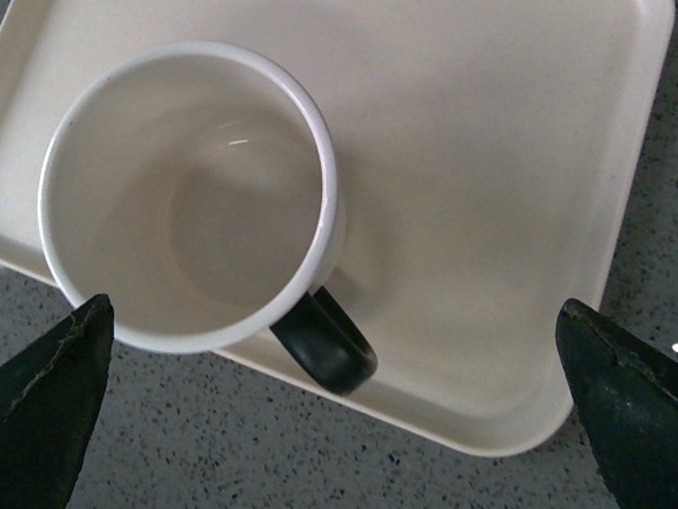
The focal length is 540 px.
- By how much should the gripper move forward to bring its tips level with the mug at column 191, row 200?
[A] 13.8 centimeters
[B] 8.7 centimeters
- A
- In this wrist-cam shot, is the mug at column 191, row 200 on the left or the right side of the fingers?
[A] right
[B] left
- B
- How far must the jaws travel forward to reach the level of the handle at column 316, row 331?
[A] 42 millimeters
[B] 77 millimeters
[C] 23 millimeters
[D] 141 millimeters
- A
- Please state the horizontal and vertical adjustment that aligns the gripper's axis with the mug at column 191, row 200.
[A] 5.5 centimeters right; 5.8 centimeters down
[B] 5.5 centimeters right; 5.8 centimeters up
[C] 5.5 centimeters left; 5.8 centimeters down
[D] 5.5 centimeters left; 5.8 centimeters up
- C
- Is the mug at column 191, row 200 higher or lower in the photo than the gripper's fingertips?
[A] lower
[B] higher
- B
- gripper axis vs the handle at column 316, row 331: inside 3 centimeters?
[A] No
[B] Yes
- A
